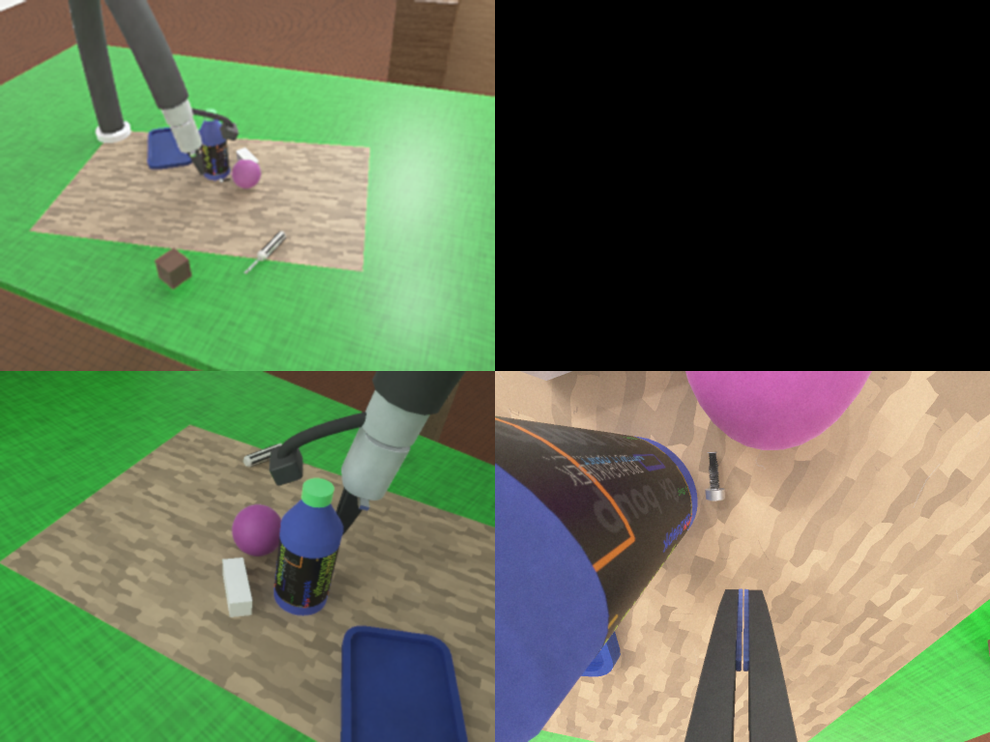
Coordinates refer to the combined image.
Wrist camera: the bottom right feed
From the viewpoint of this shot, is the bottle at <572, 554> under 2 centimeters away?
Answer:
No.
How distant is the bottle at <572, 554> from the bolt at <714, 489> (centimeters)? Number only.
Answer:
9.1
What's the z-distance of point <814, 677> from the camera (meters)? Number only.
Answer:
0.207
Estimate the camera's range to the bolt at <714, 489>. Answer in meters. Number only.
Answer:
0.118
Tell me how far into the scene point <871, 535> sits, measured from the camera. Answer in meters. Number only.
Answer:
0.139
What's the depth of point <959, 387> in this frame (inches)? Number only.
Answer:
4.1
